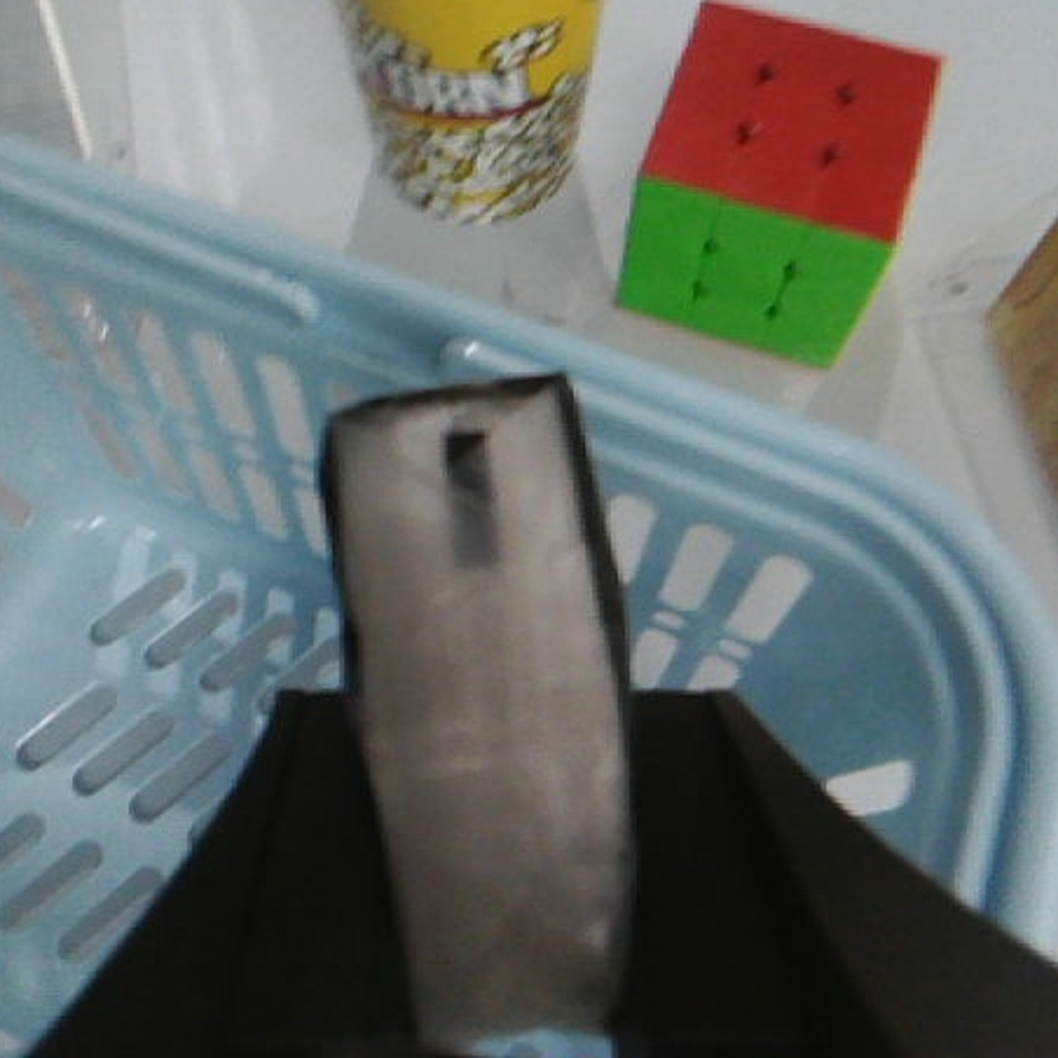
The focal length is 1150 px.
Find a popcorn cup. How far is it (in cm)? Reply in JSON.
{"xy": [473, 26], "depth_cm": 35.9}
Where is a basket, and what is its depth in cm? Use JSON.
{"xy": [40, 389], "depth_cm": 35.5}
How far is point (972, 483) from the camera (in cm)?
43.9
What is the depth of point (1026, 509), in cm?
43.4
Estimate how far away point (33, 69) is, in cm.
52.4
